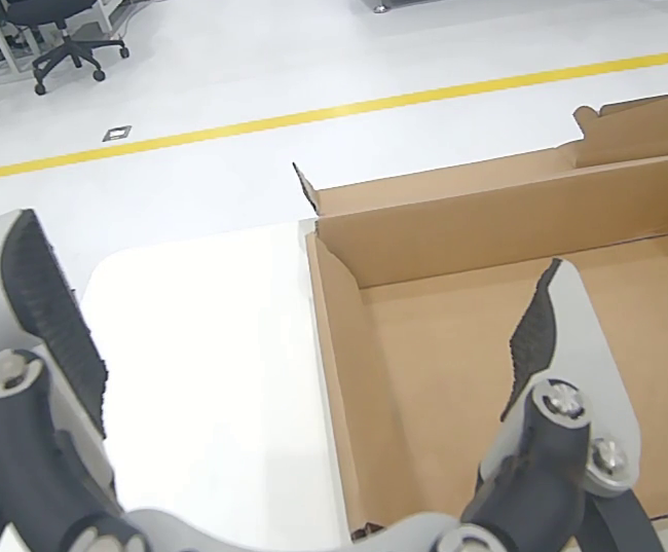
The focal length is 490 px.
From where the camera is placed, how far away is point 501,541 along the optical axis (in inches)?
2.74

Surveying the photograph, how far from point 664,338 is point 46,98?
3253 millimetres

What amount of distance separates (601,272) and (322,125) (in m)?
1.815

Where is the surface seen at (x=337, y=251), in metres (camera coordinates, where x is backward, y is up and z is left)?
(-0.396, 0.020, -0.003)

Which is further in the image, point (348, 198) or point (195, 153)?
point (195, 153)

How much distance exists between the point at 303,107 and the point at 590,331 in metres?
2.270

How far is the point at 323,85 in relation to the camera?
233.7cm

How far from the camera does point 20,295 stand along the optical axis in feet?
0.289

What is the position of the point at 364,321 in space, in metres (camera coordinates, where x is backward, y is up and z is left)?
(-0.384, -0.034, -0.023)

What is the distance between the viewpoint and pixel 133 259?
475 mm

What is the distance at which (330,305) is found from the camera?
0.316 meters

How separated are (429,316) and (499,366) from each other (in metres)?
0.062

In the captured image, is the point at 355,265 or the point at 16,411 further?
the point at 355,265

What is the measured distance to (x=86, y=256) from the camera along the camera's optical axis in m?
1.691

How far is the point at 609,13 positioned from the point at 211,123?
2122 mm

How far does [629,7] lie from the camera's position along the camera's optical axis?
254.1 centimetres

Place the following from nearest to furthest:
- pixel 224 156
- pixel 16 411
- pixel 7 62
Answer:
1. pixel 16 411
2. pixel 224 156
3. pixel 7 62

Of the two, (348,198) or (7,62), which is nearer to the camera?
(348,198)

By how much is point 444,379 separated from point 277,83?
7.702ft

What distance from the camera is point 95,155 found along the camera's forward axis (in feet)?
7.085

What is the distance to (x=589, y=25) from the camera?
2.444 m

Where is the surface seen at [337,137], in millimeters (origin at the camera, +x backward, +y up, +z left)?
(-2008, 573, -17)

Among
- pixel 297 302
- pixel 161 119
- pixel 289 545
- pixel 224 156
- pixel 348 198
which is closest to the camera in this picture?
pixel 289 545
